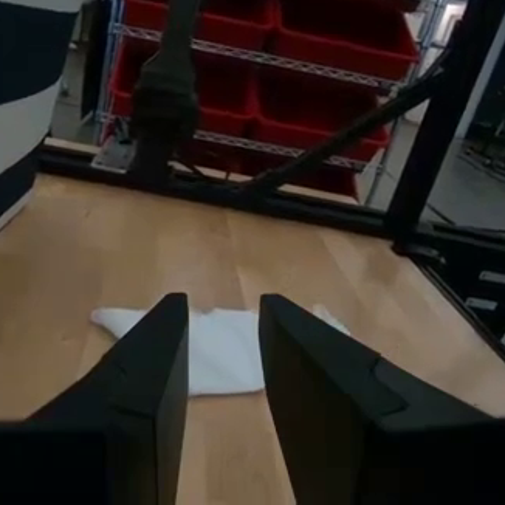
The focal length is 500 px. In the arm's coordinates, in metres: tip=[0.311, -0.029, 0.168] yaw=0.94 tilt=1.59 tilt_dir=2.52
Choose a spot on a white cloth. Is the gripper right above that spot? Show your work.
White cloth: pixel (223, 344)
Going straight down, the gripper lands: below the picture
Offset right in the picture ≈ 0.055 m
Offset up in the picture ≈ 0.241 m
Picture right, in the arm's axes = (cos(yaw), sin(yaw)) = (cos(0.94), sin(0.94)) = (0.590, 0.808)
Picture up, in the arm's axes = (-sin(yaw), cos(yaw)) = (-0.808, 0.590)
Move = offset right × picture right + offset up × picture up = 0.055 × (0.590, 0.808) + 0.241 × (-0.808, 0.590) = (-0.162, 0.187) m
New position = tip + move = (0.311, -0.029) + (-0.162, 0.187) = (0.149, 0.158) m
Length of the move = √((-0.162)² + 0.187²) = 0.247 m
Lined up (within 0.02 m)? 0.247 ≥ 0.02, so no
